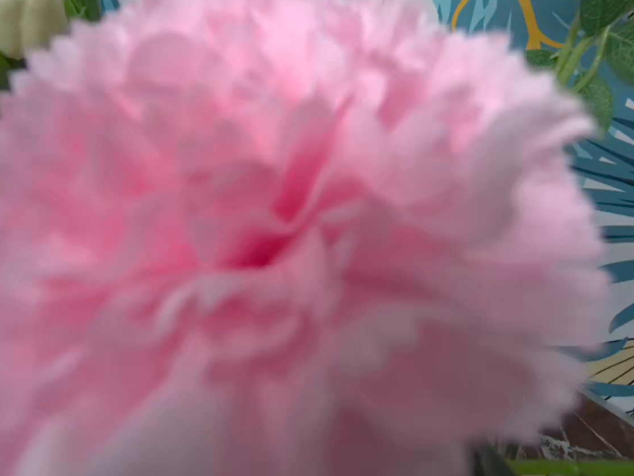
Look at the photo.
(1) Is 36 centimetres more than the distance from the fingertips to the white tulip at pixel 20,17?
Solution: Yes
